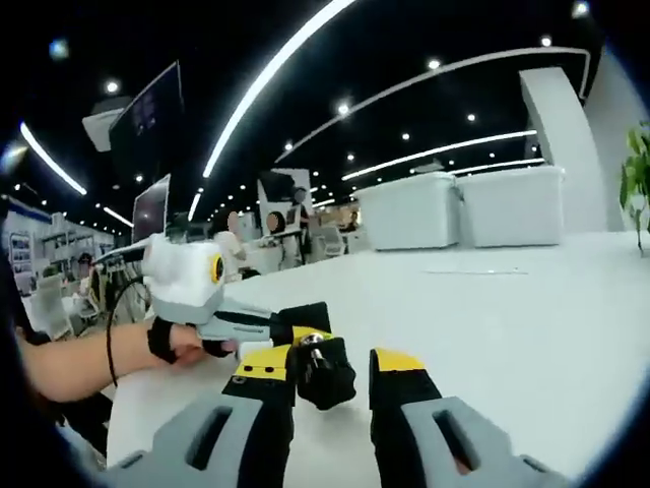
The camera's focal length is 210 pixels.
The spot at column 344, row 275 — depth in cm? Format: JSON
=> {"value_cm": 56.8}
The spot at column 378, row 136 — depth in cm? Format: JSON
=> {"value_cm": 420.3}
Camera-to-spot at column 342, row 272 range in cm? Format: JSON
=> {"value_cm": 59.3}
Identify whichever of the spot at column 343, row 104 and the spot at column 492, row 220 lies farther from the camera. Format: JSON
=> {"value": "spot at column 343, row 104"}
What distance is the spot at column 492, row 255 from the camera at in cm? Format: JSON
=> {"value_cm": 48.5}
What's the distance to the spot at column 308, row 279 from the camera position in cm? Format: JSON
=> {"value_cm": 57.2}
